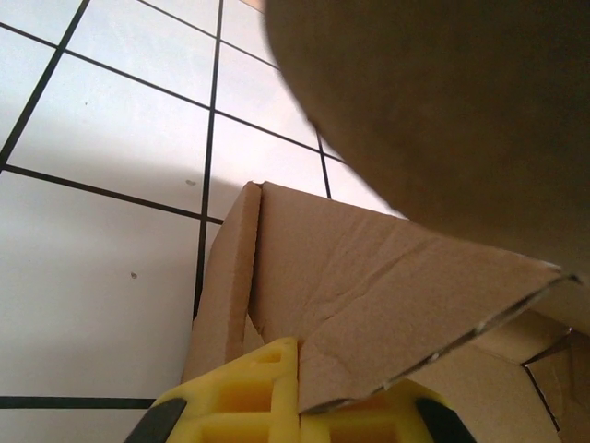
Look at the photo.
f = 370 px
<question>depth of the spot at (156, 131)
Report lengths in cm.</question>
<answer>Around 23 cm.</answer>
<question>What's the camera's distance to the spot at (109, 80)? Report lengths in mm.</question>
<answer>Around 233 mm.</answer>
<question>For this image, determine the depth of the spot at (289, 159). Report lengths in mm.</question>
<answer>Around 289 mm.</answer>
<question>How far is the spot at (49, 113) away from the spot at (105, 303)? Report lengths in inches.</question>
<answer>Around 4 in.</answer>
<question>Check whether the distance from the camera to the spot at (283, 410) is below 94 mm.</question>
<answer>Yes.</answer>
